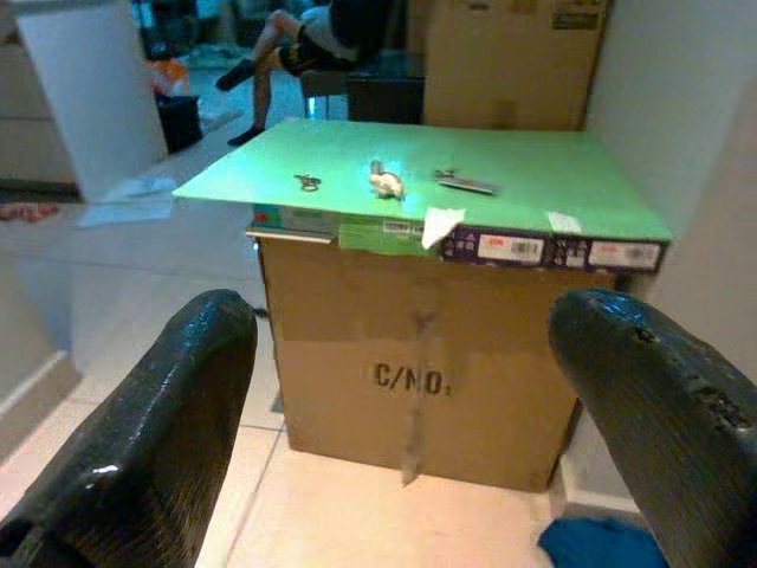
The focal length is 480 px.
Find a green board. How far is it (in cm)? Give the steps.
Pixel: (497, 178)
Edges: (230, 152), (636, 189)
Apparent span = √((636 - 230)² + (189 - 152)²) = 408 px
Real span ≈ 61.9 cm
Depth = focal length · real span / apparent span = 480 · 61.9 / 408 = 72.8 cm
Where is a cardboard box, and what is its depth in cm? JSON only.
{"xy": [414, 368], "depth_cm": 76.1}
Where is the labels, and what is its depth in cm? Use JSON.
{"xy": [511, 249], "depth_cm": 56.0}
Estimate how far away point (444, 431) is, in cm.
83.2
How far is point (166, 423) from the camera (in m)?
0.062
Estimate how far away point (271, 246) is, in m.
0.701
